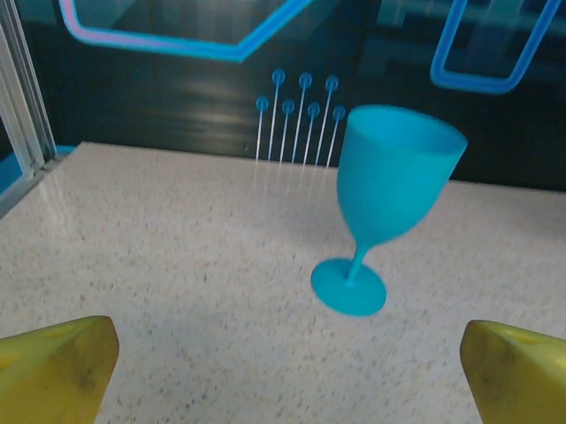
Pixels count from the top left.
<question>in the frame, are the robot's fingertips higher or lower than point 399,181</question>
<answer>In the frame, the robot's fingertips appear lower than point 399,181.</answer>
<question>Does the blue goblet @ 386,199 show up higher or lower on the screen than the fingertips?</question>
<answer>In the picture, the blue goblet @ 386,199 appears higher than the fingertips.</answer>
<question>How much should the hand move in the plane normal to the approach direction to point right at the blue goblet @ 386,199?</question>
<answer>It's 0.066 m right and 0.026 m down.</answer>
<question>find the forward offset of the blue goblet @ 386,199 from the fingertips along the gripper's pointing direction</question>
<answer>The blue goblet @ 386,199: 0.145 m.</answer>
